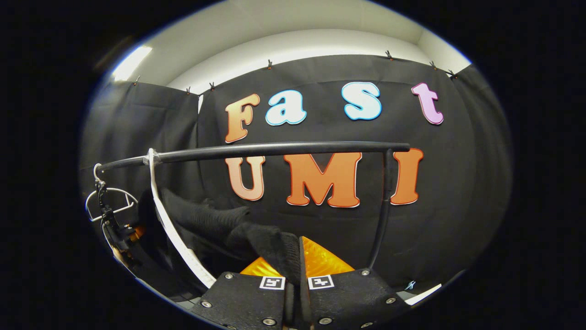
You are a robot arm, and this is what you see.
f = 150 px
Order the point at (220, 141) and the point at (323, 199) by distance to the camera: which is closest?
The point at (323, 199)
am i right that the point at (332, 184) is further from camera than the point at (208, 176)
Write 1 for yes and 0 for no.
0
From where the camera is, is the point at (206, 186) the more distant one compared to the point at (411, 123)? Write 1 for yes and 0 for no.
1
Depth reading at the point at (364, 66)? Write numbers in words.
Five hundred sixty-three millimetres
